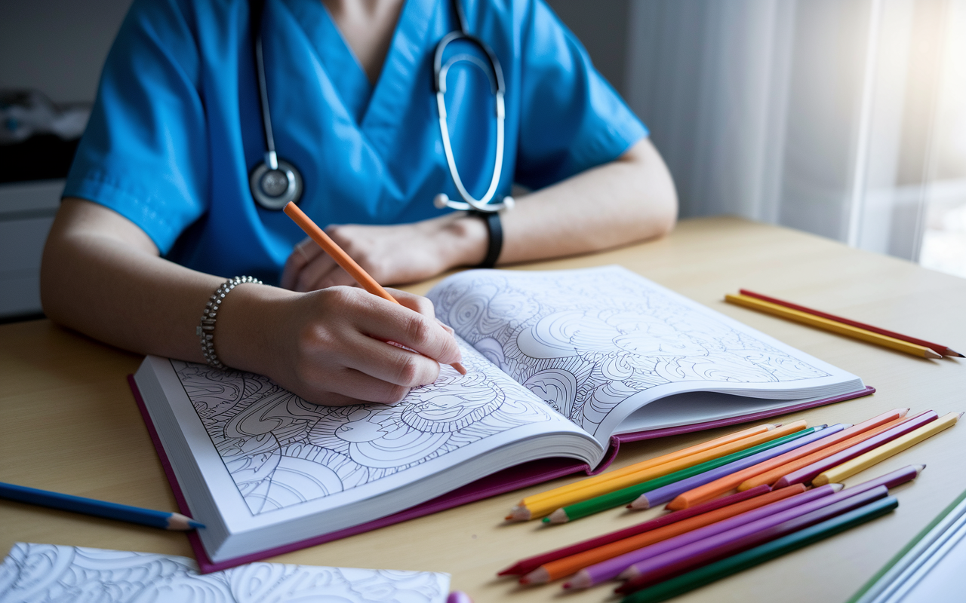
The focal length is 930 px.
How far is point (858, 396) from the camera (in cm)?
58.2
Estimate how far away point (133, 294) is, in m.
0.639
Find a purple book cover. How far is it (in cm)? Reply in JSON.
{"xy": [464, 491], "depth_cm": 48.3}
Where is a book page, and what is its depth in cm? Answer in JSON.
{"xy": [344, 438], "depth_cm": 50.2}
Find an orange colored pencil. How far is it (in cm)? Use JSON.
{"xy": [659, 470], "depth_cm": 48.3}
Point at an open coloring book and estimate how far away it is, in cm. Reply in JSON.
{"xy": [476, 417], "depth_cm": 50.6}
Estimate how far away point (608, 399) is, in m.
0.530
